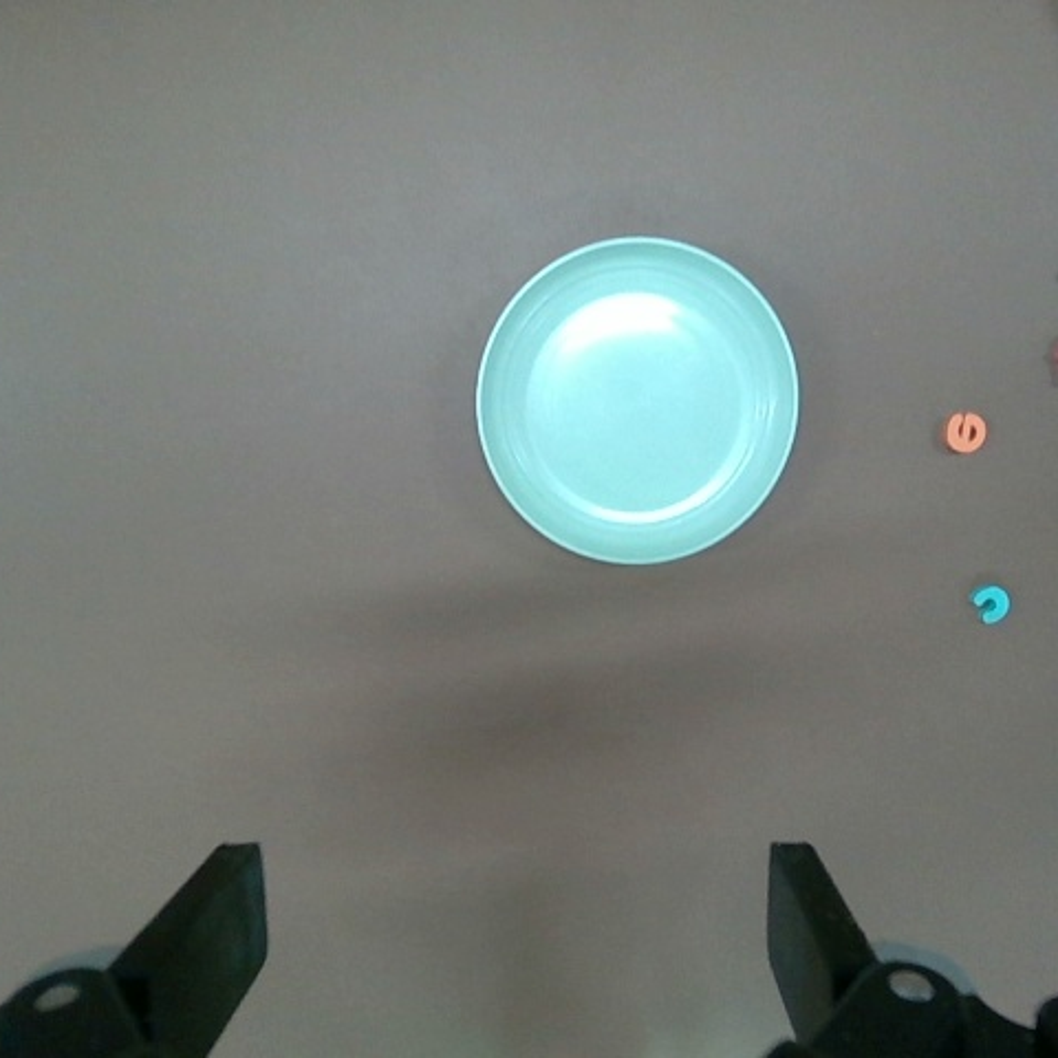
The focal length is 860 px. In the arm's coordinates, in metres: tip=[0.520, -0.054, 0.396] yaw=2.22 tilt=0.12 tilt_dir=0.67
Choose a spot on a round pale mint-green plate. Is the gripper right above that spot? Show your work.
Round pale mint-green plate: pixel (638, 375)
Spot straight below the gripper: (555, 509)
Gap right in the picture ≈ 0.054 m
Gap up in the picture ≈ 0.081 m
Picture right, in the arm's axes = (cos(yaw), sin(yaw)) = (cos(2.22), sin(2.22)) = (-0.605, 0.797)
Picture up, in the arm's axes = (-sin(yaw), cos(yaw)) = (-0.797, -0.605)
Move = gap right · picture right + gap up · picture up = 0.054 · (-0.605, 0.797) + 0.081 · (-0.797, -0.605) = (-0.097, -0.006) m
New position = tip + move = (0.520, -0.054) + (-0.097, -0.006) = (0.423, -0.060) m
Length of the move = √((-0.097)² + (-0.006)²) = 0.097 m
Lined up (within 0.02 m)? 0.097 ≥ 0.02, so no
